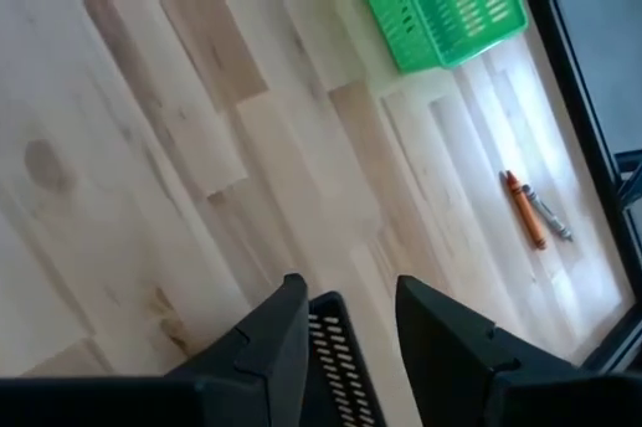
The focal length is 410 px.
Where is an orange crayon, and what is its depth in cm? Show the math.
Position in the image: (515, 186)
Opposite edges: (507, 170), (542, 248)
Size in pixels = √((542 − 507)² + (248 − 170)²) = 85 px
True size ≈ 9.0 cm
Depth = focal length × true size ÷ size in pixels = 410 × 9.0 ÷ 85 = 43.4 cm
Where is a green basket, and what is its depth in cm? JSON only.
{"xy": [452, 26], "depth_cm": 37.3}
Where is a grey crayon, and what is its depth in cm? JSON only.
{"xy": [556, 225], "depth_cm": 42.8}
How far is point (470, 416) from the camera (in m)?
0.065
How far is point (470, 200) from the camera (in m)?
0.381
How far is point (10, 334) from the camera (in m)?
0.225
